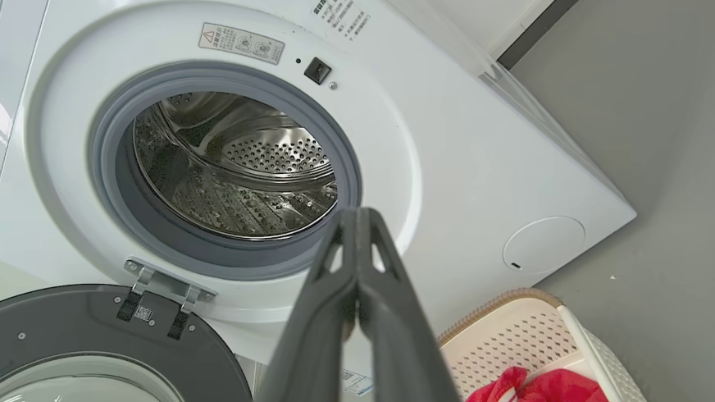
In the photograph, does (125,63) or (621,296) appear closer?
(125,63)

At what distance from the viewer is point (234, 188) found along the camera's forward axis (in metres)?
0.911

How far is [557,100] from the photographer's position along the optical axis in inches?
32.46

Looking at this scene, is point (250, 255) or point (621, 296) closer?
point (621, 296)

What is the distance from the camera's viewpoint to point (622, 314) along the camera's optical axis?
53.5cm

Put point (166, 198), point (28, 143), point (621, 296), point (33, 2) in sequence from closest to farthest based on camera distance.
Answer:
point (33, 2)
point (28, 143)
point (621, 296)
point (166, 198)

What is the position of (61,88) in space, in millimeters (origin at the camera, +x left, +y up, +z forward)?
(326, 124, 430)

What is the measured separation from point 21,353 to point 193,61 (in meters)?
0.417

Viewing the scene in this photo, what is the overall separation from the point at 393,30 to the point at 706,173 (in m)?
0.466

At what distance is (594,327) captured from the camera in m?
0.556

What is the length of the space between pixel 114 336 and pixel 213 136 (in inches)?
18.88

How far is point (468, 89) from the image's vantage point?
421 mm

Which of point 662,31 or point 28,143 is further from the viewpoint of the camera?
point 662,31

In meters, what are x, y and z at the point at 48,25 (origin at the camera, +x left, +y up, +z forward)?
(0.304, 0.173, 0.381)

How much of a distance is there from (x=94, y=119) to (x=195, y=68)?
5.70 inches

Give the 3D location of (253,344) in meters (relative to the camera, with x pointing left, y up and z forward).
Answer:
(0.184, -0.252, 0.709)

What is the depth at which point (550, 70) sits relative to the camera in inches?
34.72

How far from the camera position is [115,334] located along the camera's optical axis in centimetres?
54.1

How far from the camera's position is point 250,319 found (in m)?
0.672

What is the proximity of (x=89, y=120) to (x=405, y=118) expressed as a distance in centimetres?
36.1

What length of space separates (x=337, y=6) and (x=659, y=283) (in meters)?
0.515

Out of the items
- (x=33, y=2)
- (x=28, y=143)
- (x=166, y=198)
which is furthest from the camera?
(x=166, y=198)

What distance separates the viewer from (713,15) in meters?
0.617
